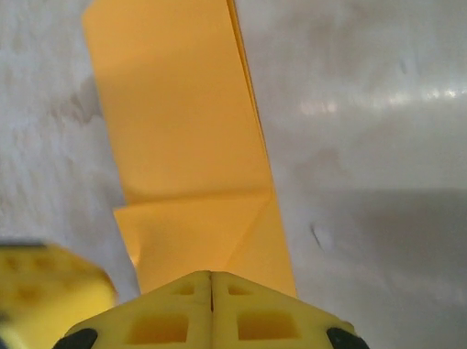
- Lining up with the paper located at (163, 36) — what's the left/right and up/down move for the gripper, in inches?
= left: 0.8, up: 2.0
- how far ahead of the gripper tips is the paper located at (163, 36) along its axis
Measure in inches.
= 3.9
